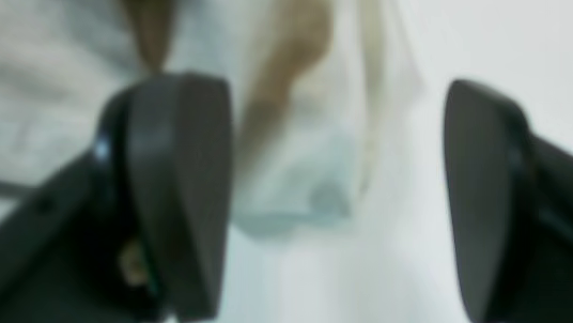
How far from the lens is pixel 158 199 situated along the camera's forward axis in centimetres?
8.5

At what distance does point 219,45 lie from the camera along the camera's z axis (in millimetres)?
156

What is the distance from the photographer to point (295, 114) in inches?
6.37

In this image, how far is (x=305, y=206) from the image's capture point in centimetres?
17.1

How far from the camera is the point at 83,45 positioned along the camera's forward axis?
0.160 m

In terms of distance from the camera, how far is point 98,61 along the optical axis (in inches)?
6.35

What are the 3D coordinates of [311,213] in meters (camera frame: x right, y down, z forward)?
(0.008, 0.015, 0.172)

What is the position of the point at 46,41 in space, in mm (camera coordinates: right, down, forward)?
(-62, -32, 159)

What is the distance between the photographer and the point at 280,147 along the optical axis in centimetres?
16.2

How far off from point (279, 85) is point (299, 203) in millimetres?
35

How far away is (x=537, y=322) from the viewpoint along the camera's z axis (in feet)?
0.270

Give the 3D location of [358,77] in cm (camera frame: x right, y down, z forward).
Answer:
(2.1, -2.3, 16.3)

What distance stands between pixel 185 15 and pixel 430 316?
11.7 centimetres

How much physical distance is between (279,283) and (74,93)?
7.9 cm

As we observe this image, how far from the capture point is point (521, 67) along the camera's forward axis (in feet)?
0.558

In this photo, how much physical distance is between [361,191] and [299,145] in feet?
0.082
